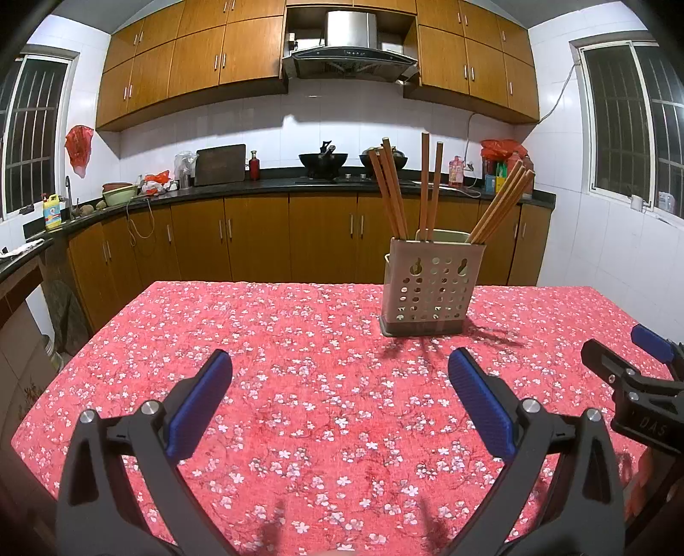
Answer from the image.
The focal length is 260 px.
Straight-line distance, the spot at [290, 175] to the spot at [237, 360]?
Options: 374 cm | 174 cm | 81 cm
174 cm

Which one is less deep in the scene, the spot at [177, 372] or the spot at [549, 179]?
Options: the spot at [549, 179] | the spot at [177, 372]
the spot at [177, 372]

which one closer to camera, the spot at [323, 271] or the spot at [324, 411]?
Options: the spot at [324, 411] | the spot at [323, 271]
the spot at [324, 411]

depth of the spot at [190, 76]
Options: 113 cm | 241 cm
113 cm

